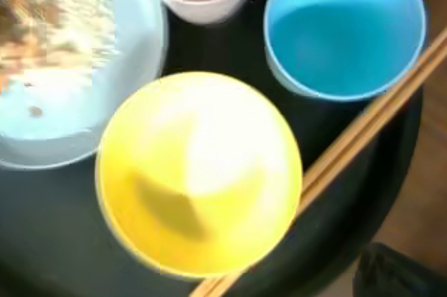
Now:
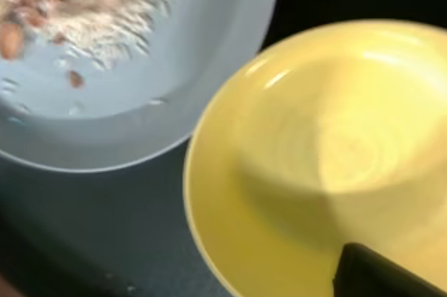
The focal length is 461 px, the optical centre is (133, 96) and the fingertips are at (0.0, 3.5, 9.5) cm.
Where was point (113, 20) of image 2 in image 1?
[67, 75]
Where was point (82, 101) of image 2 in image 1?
[38, 127]
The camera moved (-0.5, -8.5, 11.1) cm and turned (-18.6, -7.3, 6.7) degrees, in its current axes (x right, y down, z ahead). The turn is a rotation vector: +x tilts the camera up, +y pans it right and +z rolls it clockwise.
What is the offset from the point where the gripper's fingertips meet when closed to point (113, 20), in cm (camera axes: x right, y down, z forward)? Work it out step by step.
Same point in image 1: (67, 75)
Lens distortion: small
Without the rotation = (67, 75) rotated by (18.6, 7.3, -6.7) degrees = (113, -77)
Disparity in y = -77 - 20 = -97 px
Pixels from centre = -77 - 96 = -173 px
Depth = (focal length * move down - pixels from centre * move ahead) / disparity = (461 * (-8.5) - (-173) * 11.1) / (-97) = (-3918.5 - (-1920.3)) / (-97) = -1998.2 / (-97) = 20.6 cm
Right of the camera = (x - centre x) * depth / focal length = (113 - 133) * 20.6 / 461 = -0.9 cm
Down from the camera = (y - centre y) * depth / focal length = (20 - 96) * 20.6 / 461 = -3.4 cm
Offset = (right, down, depth) - fingertips = (-0.9, -3.4, 20.6) - (0.0, 3.5, 9.5) = (-0.9, -6.9, 11.1) cm
Between the fingers? no
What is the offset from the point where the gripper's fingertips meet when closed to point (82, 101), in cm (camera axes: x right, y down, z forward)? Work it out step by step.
Same point in image 1: (38, 127)
Lens distortion: small
Without the rotation = (38, 127) rotated by (18.6, 7.3, -6.7) degrees = (92, -17)
Disparity in y = -17 - 101 = -118 px
Pixels from centre = -17 - 96 = -113 px
Depth = (focal length * move down - pixels from centre * move ahead) / disparity = (461 * (-8.5) - (-113) * 11.1) / (-118) = (-3918.5 - (-1254.3)) / (-118) = -2664.2 / (-118) = 22.6 cm
Right of the camera = (x - centre x) * depth / focal length = (82 - 133) * 22.6 / 461 = -2.5 cm
Down from the camera = (y - centre y) * depth / focal length = (101 - 96) * 22.6 / 461 = 0.2 cm
Offset = (right, down, depth) - fingertips = (-2.5, 0.2, 22.6) - (0.0, 3.5, 9.5) = (-2.5, -3.3, 13.1) cm
Between the fingers? no
